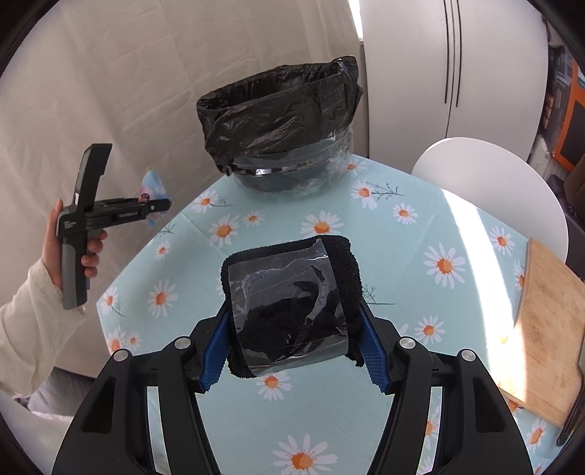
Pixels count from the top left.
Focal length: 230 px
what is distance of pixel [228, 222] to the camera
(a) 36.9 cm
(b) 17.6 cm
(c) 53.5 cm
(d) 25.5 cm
a
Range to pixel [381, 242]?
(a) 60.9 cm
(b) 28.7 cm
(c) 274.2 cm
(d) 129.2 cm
b
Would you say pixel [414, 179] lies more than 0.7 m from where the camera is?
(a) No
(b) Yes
a
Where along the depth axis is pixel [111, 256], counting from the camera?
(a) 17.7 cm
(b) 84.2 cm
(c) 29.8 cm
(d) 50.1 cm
d
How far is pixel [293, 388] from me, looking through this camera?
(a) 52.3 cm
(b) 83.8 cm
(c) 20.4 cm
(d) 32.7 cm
c
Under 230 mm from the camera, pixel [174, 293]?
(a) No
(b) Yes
a
